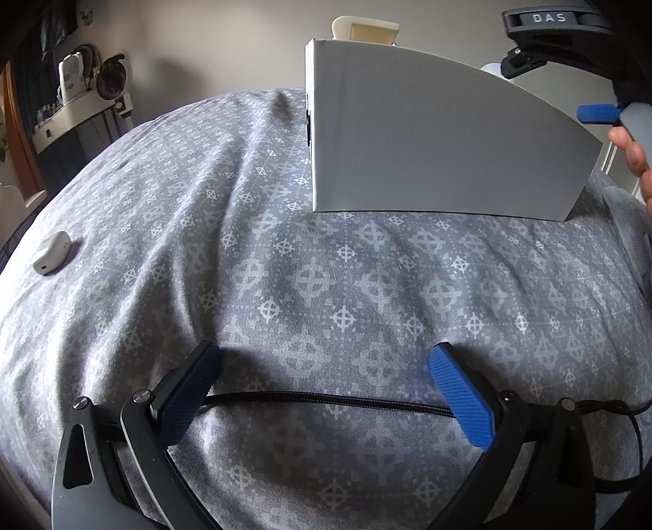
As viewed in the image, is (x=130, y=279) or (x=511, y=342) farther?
(x=130, y=279)

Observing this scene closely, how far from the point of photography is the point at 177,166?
0.988ft

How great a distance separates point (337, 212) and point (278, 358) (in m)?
0.142

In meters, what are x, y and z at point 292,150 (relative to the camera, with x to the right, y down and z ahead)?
(-0.041, -0.160, 0.310)

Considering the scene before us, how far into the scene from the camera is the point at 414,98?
0.454ft

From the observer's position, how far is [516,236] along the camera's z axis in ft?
0.654

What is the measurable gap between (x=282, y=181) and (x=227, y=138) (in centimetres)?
19.3

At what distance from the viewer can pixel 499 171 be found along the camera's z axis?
0.567ft

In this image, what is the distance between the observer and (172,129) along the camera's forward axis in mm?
437

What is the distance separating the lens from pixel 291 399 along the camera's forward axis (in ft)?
0.428

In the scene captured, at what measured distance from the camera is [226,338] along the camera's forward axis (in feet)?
0.499

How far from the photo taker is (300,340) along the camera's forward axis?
0.153 meters

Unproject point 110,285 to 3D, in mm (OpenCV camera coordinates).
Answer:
(-189, 15, 164)

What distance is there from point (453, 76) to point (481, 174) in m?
0.096

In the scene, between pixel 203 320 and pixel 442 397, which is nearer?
pixel 442 397

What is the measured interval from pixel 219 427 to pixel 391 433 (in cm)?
9.9

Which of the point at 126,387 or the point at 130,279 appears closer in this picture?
the point at 126,387

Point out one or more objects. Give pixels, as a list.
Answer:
- black cable [326, 401]
- small white case [51, 253]
